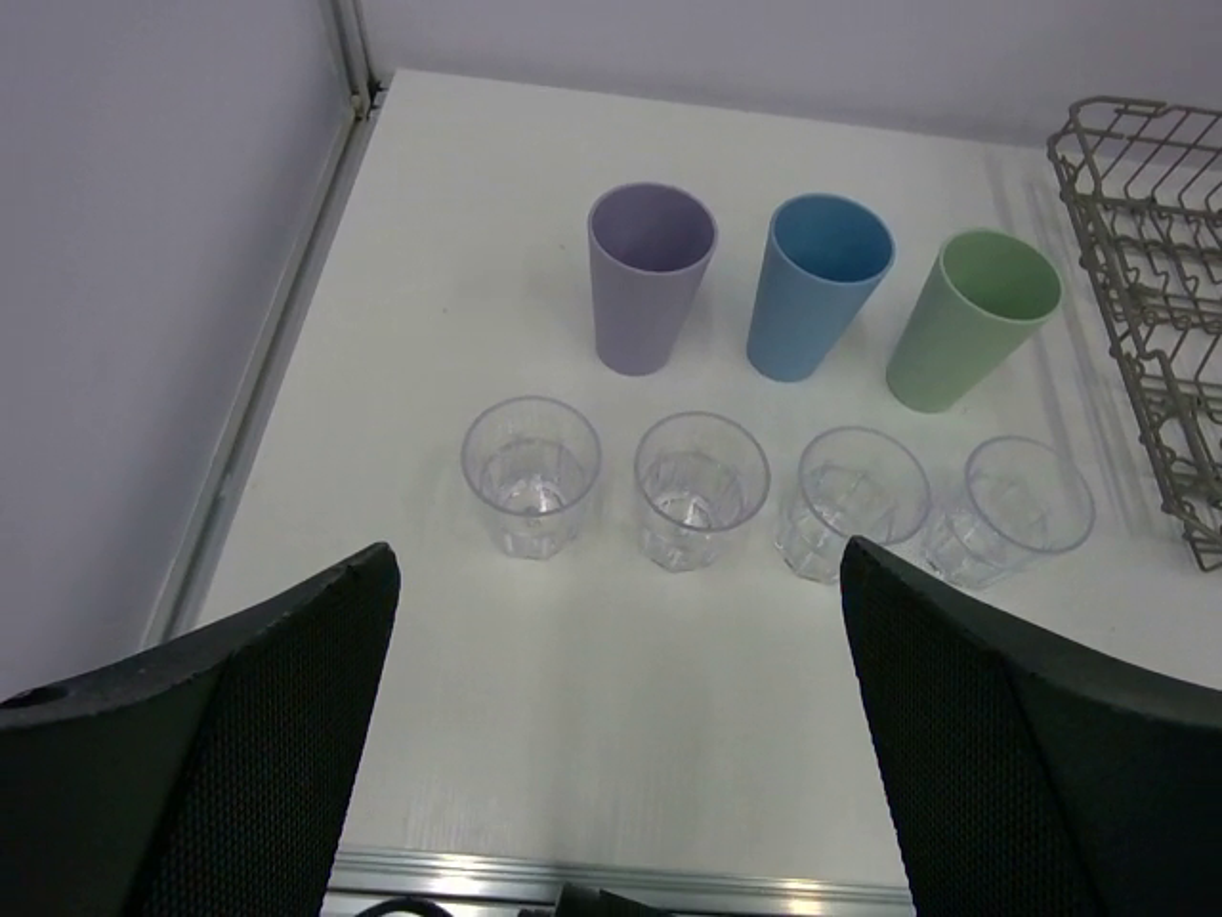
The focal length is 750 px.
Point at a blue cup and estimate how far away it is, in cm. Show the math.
Pixel: (829, 253)
Edges: (748, 356), (858, 204)
Span in the image = √((858 − 748)² + (356 − 204)²) = 188 px
True span ≈ 13.7 cm
Distance from the camera = focal length × true span / span in the image = 750 × 13.7 / 188 = 54.7 cm
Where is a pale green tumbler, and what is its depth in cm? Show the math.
Pixel: (990, 291)
Edges: (926, 279), (1002, 360)
Span in the image = √((1002 − 926)² + (360 − 279)²) = 111 px
True span ≈ 7.8 cm
Distance from the camera = focal length × true span / span in the image = 750 × 7.8 / 111 = 52.7 cm
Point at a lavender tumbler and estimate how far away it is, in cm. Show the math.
Pixel: (652, 230)
Edges: (652, 184), (652, 371)
Span in the image = 371 − 184 = 187 px
True span ≈ 13.8 cm
Distance from the camera = focal length × true span / span in the image = 750 × 13.8 / 187 = 55.3 cm
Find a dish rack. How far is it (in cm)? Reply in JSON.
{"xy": [1138, 163], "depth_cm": 78.9}
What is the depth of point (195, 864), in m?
0.079
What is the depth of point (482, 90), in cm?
75.4
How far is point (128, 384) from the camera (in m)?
0.461
